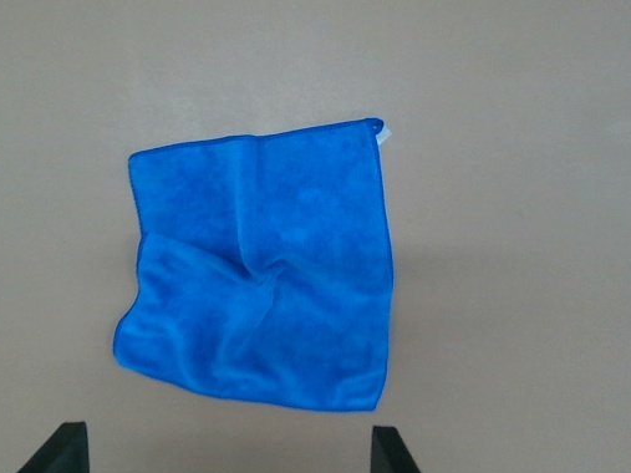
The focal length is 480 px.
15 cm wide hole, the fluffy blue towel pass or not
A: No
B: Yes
A
